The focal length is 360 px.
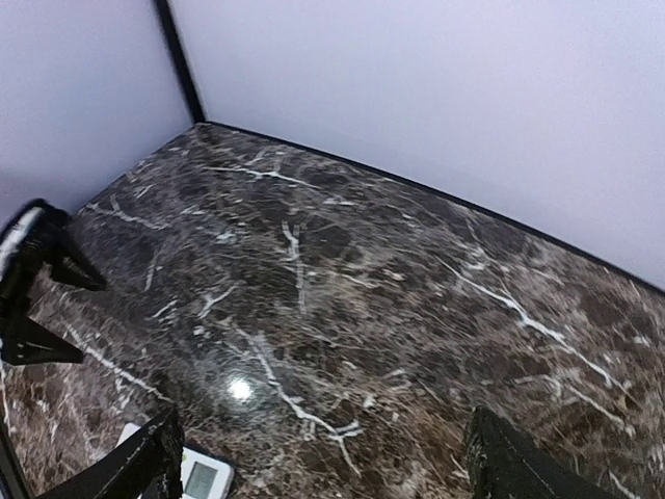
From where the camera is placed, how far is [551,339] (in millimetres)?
348

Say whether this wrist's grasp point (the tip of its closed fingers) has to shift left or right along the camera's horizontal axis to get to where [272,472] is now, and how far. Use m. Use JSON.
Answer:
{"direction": "left", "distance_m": 0.049}

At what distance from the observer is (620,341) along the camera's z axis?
0.324 meters

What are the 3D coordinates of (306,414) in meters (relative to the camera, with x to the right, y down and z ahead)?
(-0.017, 0.167, 0.337)

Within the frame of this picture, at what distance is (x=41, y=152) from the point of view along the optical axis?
57.5cm

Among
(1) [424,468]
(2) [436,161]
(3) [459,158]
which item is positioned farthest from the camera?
(2) [436,161]

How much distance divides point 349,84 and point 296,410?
1.579 ft

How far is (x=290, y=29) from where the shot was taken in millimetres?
528

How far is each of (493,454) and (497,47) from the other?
1.466 feet

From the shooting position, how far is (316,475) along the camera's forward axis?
0.959ft

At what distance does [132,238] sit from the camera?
55.9 centimetres

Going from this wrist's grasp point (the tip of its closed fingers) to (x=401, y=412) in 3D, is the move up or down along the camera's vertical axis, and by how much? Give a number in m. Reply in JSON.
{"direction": "down", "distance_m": 0.110}

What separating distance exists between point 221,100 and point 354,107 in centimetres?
38.6

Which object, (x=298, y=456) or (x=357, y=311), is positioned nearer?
(x=298, y=456)

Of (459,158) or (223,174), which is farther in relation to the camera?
(223,174)

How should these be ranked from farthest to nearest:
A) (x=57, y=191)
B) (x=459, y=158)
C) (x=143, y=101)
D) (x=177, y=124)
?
(x=177, y=124) → (x=143, y=101) → (x=57, y=191) → (x=459, y=158)

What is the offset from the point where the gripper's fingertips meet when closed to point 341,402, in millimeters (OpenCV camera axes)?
(18, 103, 247)

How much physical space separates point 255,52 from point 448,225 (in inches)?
19.08

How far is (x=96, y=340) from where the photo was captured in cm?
42.3

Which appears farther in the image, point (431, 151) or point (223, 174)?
point (223, 174)

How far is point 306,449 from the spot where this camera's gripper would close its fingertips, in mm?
261

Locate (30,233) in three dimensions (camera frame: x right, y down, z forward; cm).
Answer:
(-22.6, -1.3, 21.1)

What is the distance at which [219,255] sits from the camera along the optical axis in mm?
503

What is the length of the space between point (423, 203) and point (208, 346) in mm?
368

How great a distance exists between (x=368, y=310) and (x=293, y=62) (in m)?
0.451

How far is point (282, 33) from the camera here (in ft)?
1.781

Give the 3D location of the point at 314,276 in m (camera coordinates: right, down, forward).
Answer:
(-0.011, 0.033, 0.458)
